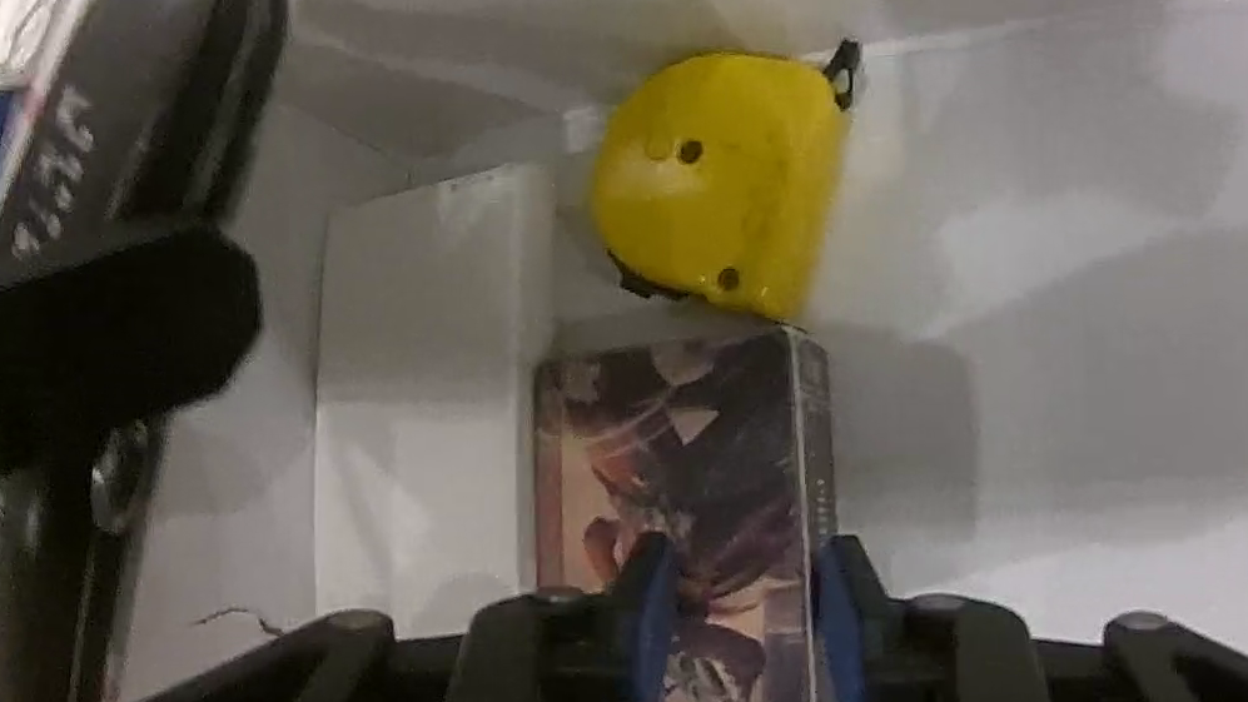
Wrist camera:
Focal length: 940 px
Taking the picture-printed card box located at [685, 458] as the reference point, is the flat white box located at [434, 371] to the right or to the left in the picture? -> left
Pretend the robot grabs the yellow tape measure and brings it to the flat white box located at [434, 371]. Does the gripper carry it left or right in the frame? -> left
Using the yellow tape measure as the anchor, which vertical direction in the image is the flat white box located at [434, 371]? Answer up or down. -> down
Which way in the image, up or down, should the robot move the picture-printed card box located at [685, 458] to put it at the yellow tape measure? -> up
